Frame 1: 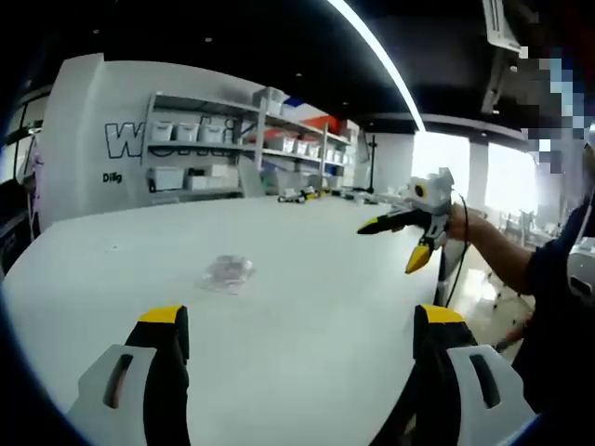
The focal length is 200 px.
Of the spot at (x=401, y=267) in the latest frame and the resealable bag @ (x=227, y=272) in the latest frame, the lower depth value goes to the resealable bag @ (x=227, y=272) in the latest frame.
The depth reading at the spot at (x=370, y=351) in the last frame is 19.2 cm.
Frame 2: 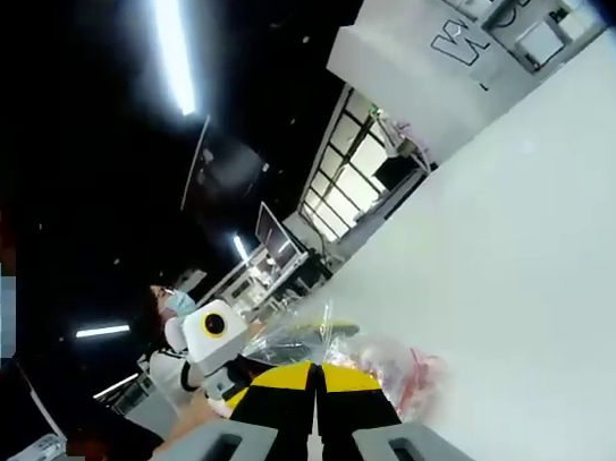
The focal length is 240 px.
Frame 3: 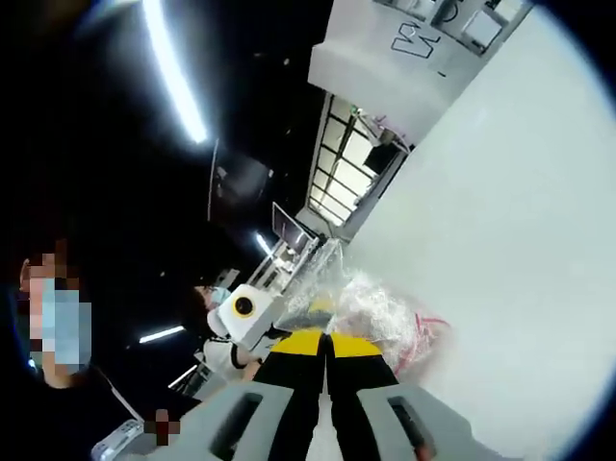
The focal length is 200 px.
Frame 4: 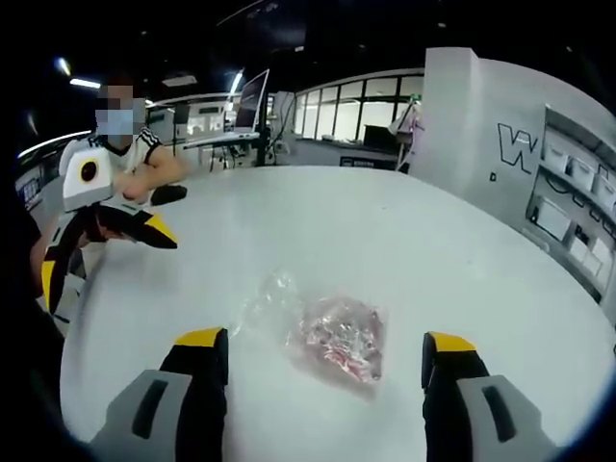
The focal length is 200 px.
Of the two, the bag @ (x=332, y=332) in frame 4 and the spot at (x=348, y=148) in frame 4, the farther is the spot at (x=348, y=148) in frame 4.
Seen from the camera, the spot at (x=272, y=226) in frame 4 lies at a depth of 31.5 cm.
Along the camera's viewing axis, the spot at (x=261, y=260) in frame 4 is 23.5 cm out.
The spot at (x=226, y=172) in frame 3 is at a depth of 84.1 cm.
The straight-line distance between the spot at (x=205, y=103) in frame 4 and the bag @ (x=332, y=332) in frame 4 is 602.7 cm.
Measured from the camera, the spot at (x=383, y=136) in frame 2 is 259.9 cm away.
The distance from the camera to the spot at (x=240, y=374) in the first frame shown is 14.9 cm.
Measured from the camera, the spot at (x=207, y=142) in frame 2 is 83.6 cm away.
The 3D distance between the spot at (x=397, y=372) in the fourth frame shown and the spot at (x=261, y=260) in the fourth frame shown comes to 18.7 cm.
